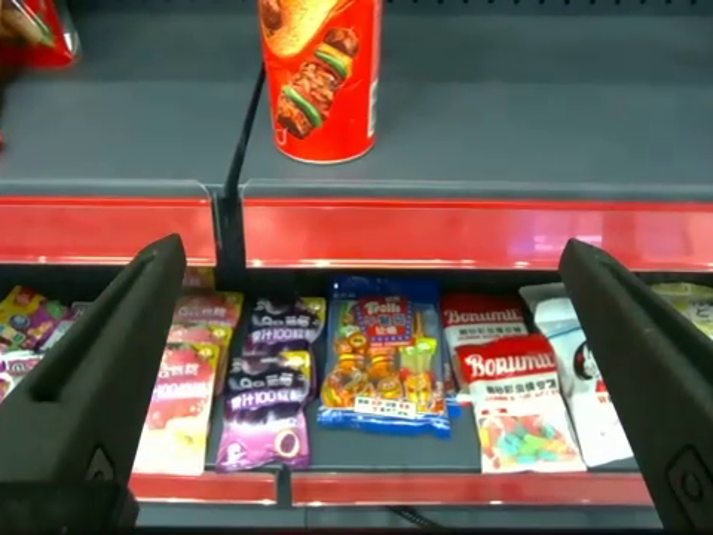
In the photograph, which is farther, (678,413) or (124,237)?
(124,237)

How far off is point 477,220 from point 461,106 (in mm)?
116

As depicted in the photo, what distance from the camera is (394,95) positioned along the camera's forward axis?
1.188ft

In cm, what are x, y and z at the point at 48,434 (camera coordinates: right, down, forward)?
(-4.4, 2.4, 6.7)

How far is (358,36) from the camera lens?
0.249 metres

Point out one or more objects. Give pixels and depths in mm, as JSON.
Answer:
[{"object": "packets", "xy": [376, 364], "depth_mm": 633}]

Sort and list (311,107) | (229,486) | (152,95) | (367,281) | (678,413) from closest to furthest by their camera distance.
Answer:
(678,413)
(311,107)
(152,95)
(229,486)
(367,281)

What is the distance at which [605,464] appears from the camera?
593 millimetres

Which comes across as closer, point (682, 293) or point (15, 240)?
point (15, 240)

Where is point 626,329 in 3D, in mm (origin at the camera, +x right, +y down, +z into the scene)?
(56, 13, 103)

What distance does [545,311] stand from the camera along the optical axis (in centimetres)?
67.1

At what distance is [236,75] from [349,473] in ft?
1.466

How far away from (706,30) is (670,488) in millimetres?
536

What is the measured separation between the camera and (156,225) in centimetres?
27.7

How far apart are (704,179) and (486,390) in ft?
1.262

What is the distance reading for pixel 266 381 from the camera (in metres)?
0.631

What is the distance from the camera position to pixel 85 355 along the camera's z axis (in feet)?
0.273

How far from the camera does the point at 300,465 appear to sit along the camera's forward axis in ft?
1.850
